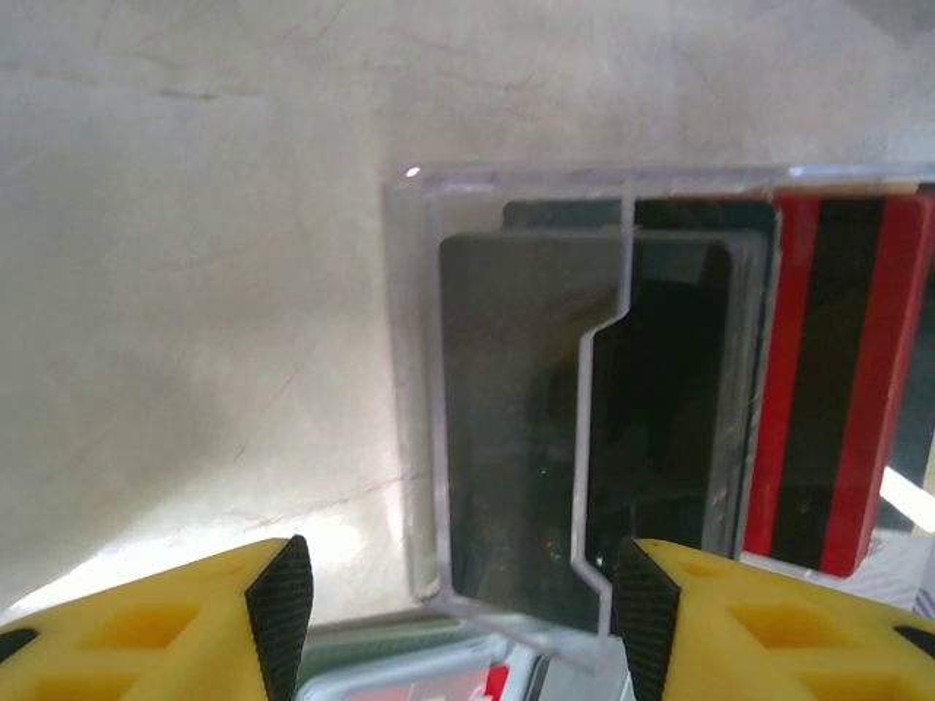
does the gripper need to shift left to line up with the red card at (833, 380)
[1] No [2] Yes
[1] No
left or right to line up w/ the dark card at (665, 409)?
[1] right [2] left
[1] right
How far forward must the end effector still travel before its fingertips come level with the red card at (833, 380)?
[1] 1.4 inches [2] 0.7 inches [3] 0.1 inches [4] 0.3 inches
[1] 1.4 inches
